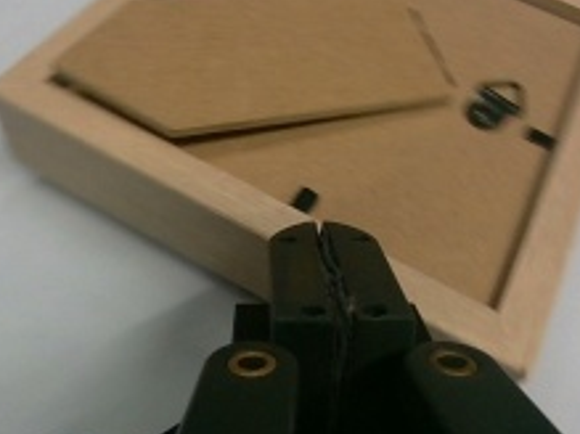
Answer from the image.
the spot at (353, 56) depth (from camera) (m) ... 0.131
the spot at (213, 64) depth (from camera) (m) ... 0.119
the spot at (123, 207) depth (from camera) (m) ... 0.132
